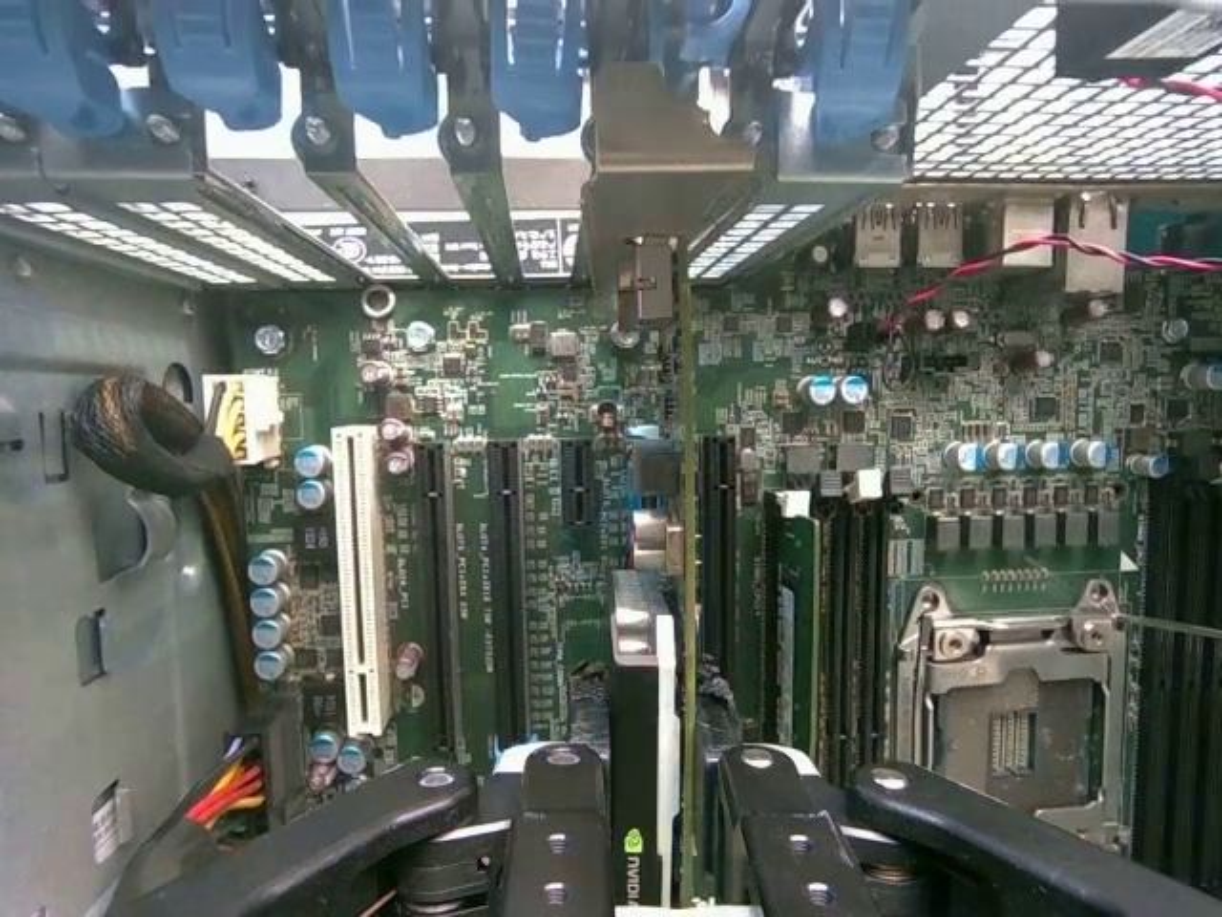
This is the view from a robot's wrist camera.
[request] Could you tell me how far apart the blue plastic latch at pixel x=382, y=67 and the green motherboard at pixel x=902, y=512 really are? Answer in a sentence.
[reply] It comes to 17.7 centimeters.
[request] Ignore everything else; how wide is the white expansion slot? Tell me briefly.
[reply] Around 1.2 centimeters across.
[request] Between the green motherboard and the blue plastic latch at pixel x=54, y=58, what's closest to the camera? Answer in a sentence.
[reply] The closer one is the blue plastic latch.
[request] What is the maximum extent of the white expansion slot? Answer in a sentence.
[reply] My estimate is 8.5 centimeters.
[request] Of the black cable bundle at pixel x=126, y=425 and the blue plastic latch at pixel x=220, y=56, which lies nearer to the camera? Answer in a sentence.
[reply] The blue plastic latch is the nearer one.
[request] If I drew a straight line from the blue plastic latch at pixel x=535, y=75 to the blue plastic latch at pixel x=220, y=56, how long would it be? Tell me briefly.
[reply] About 3.8 centimeters.
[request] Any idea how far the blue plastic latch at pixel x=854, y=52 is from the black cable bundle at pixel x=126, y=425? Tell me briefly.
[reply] Just about 14.6 centimeters.
